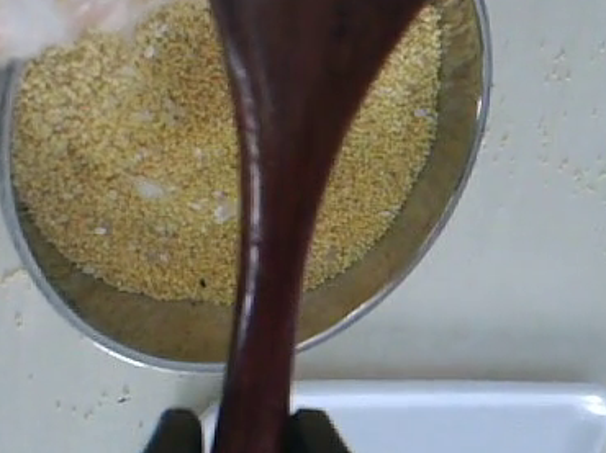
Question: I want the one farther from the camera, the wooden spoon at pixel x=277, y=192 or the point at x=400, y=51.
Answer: point at x=400, y=51

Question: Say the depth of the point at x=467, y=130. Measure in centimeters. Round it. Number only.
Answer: 24

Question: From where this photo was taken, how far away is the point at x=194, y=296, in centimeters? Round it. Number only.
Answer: 25

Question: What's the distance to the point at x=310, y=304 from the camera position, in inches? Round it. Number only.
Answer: 10

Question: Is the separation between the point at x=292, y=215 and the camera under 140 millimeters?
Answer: Yes

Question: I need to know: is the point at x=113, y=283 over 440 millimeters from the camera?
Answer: No

